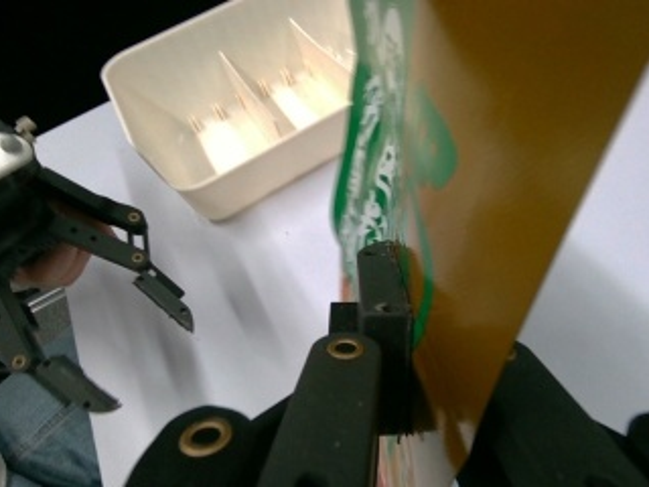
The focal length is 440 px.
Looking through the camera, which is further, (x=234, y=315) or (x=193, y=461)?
(x=234, y=315)

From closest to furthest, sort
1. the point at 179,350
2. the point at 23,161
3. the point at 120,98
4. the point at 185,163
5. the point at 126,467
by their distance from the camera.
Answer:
1. the point at 23,161
2. the point at 126,467
3. the point at 179,350
4. the point at 120,98
5. the point at 185,163

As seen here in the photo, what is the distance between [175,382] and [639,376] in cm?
27.1

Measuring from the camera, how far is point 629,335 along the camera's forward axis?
23.3 cm

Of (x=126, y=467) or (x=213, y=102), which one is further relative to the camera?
(x=213, y=102)

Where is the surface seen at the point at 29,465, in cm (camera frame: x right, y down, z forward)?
(-25.3, 19.1, 39.2)

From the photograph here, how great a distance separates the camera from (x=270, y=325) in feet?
0.971

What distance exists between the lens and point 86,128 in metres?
0.490

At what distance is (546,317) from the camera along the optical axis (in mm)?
251

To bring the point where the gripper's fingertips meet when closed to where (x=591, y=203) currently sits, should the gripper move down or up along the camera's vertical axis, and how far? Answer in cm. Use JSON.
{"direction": "up", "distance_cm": 3.3}

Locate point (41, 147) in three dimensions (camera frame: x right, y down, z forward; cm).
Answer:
(-30.2, -10.3, 48.8)

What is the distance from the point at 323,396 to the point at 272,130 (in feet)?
1.075

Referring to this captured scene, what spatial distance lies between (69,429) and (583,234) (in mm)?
449

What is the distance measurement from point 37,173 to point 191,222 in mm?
148

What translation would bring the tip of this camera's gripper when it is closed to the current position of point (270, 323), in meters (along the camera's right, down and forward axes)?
(-0.051, 0.047, 0.185)

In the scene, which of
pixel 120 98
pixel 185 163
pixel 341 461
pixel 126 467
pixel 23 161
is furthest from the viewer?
pixel 185 163

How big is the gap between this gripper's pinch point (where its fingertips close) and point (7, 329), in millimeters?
196

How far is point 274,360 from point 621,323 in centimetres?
20.5

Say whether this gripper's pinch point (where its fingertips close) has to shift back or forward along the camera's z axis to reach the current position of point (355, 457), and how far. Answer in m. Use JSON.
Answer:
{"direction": "back", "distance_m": 0.062}

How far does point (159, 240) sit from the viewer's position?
1.207 ft

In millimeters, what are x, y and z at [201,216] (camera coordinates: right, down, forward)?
(-101, -23, 371)

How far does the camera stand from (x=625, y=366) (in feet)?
0.737

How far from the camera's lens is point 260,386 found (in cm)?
27.3

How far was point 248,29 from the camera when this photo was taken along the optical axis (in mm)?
396

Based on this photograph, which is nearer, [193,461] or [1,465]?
[193,461]

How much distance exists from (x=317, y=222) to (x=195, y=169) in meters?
0.137

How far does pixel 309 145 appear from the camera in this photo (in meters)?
0.340
